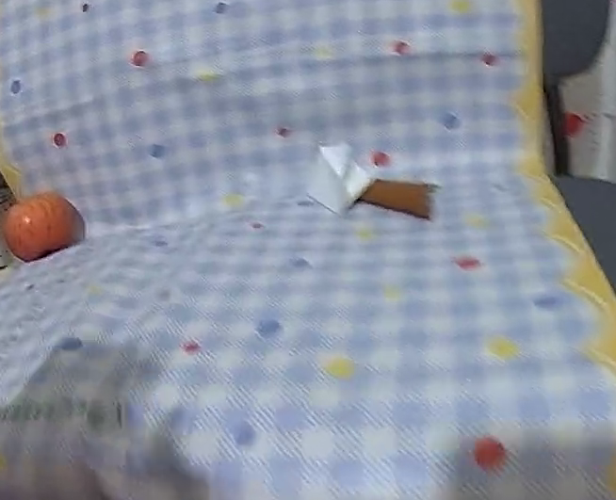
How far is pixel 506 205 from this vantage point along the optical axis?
1.528 feet

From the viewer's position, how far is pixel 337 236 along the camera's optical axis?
46.0 centimetres

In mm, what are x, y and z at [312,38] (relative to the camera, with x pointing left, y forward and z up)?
(3, 527, 201)

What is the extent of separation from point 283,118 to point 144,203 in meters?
0.171

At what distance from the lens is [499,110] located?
0.530 meters

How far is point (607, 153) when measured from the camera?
2.687ft

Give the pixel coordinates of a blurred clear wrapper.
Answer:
(72, 415)

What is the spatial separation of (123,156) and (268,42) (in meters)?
0.184

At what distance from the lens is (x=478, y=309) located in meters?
0.337

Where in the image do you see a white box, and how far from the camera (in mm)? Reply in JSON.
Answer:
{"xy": [341, 177], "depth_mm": 519}

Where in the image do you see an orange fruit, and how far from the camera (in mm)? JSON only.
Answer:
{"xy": [41, 227], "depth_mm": 569}

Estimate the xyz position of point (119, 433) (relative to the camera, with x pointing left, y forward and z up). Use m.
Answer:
(0.106, 0.296, -0.094)

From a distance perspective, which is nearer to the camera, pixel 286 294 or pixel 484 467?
pixel 484 467

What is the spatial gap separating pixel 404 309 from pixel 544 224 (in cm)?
14.9

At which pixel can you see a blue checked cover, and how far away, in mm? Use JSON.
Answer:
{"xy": [336, 312], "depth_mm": 361}

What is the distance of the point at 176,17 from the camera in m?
0.526

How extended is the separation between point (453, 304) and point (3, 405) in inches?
11.78

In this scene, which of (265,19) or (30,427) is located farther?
(265,19)

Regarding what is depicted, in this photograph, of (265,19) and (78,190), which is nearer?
(265,19)

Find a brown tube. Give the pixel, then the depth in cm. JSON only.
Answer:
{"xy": [404, 196], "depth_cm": 48.8}

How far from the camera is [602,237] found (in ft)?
1.252

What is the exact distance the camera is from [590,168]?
0.837 m
